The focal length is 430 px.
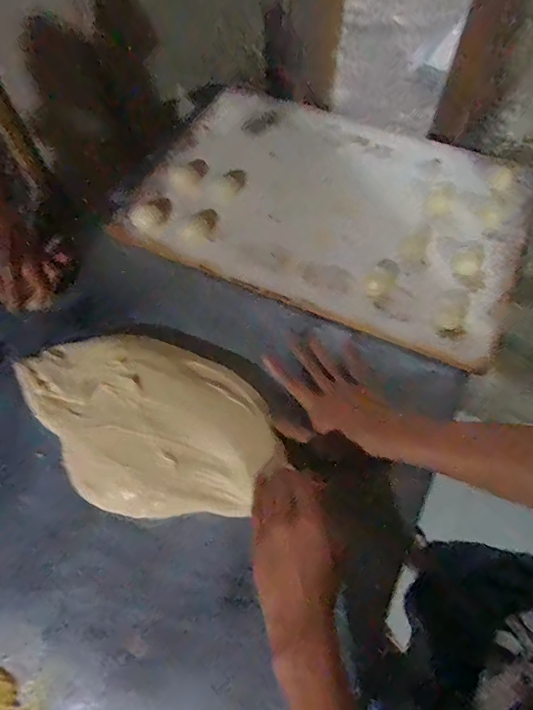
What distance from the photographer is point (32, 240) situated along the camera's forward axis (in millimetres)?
620

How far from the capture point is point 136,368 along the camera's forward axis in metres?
0.532

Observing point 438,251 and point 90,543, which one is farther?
point 438,251

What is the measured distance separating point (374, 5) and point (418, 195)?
346 millimetres

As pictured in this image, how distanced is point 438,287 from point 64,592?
59.3 cm

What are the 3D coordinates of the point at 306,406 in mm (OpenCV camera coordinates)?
(49, 61, 518)

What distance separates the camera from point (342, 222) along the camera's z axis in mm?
687

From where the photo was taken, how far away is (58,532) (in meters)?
0.493

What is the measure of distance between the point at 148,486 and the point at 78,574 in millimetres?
114

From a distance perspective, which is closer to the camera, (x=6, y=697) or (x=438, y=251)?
(x=6, y=697)

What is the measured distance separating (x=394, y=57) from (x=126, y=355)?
72.4 centimetres

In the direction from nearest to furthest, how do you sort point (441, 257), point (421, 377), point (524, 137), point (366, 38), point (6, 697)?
point (6, 697), point (421, 377), point (441, 257), point (524, 137), point (366, 38)

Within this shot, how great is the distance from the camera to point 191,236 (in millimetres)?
669

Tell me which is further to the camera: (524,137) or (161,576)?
(524,137)

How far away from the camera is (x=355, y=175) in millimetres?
743

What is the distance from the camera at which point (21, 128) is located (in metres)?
0.581

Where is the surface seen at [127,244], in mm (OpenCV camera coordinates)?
(-213, -171, 662)

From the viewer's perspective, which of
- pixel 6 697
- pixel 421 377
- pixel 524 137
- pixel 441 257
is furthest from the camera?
pixel 524 137

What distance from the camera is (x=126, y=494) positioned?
480 mm

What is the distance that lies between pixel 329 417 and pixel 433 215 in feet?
1.363

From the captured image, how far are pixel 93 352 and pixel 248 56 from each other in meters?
0.651

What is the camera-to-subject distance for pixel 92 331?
0.651 meters

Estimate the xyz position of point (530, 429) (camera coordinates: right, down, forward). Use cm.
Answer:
(26.6, 7.4, 42.7)
